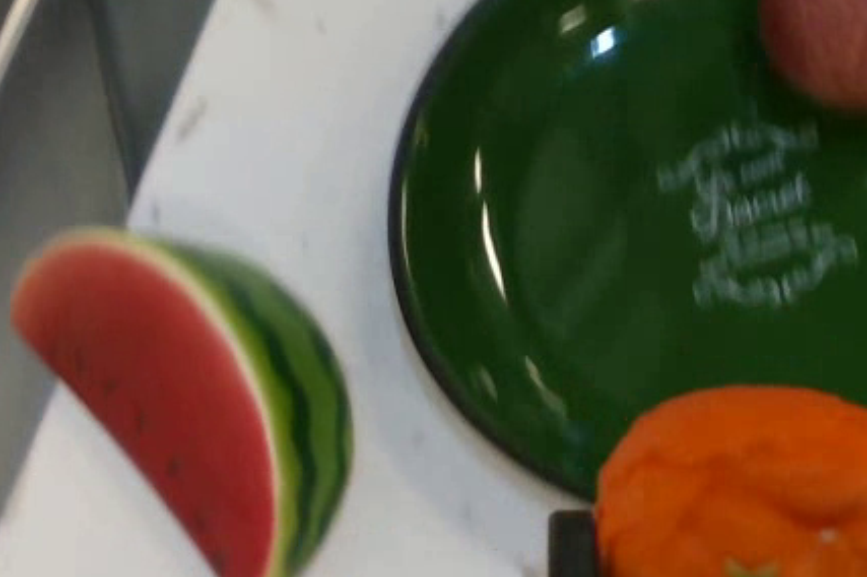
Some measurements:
| object length the watermelon slice | 12.3 centimetres |
| the watermelon slice span across | 7.5 centimetres |
| camera-to-watermelon slice distance | 38.3 centimetres |
| 3D dist the orange at (772, 569) to the watermelon slice at (187, 405) | 26.4 centimetres |
